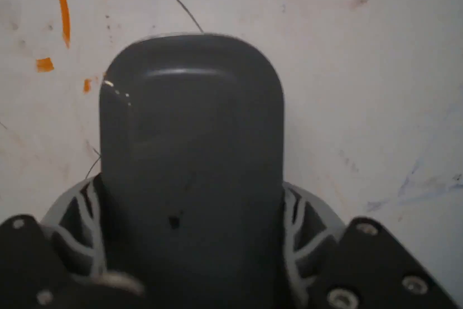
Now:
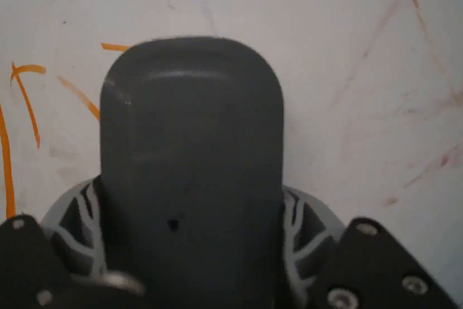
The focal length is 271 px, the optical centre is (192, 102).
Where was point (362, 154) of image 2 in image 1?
out of view
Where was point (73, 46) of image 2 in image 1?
out of view
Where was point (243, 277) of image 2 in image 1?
moved
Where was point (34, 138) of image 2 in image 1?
out of view
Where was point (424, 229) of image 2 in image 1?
[407, 45]
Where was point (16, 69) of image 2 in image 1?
out of view
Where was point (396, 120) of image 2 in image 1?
out of view
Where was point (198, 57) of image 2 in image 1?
moved
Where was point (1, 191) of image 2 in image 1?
out of view
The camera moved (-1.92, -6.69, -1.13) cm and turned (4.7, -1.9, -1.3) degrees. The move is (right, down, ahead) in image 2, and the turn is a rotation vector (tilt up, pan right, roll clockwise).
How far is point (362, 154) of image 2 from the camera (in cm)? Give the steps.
Same point in image 1: out of view, so can't triangulate
Estimated depth ~ 9.8 cm
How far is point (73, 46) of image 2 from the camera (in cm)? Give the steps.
Same point in image 1: out of view, so can't triangulate
Estimated depth ~ 11.0 cm
